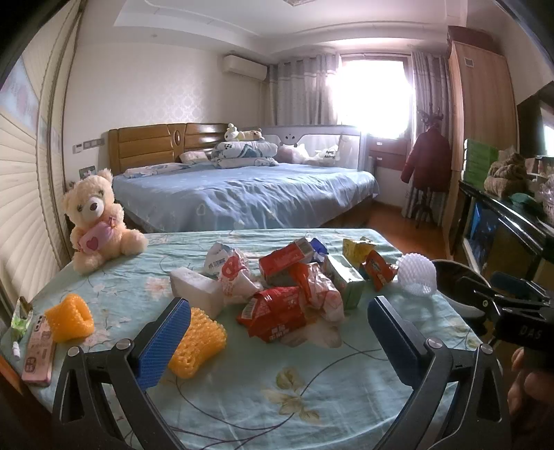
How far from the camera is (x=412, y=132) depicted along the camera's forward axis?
1.923 m

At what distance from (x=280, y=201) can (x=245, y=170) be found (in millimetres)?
780

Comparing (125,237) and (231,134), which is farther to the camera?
(231,134)

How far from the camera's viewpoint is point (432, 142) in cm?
159.2

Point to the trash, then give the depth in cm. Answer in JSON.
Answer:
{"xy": [294, 276], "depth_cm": 27.0}

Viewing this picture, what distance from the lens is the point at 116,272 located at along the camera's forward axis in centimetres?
32.0

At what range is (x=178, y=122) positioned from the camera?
2.108m

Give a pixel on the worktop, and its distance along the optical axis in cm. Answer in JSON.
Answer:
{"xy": [311, 391], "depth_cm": 15.8}

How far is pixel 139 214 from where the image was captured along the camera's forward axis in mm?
1011

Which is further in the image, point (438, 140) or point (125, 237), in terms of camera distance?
point (438, 140)

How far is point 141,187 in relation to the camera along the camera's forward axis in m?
0.998

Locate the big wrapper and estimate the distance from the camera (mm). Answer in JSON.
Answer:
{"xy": [275, 313], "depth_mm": 213}

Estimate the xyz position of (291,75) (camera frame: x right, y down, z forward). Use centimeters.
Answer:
(16.3, -246.4, 257.7)

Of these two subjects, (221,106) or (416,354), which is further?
(221,106)

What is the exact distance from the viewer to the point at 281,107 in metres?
2.864

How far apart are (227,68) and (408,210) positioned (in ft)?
9.959

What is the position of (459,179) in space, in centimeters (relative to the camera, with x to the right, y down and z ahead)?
(142.7, -47.2, 121.8)

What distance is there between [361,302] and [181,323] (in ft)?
0.802

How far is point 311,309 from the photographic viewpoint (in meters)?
0.249

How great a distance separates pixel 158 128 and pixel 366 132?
222.6cm
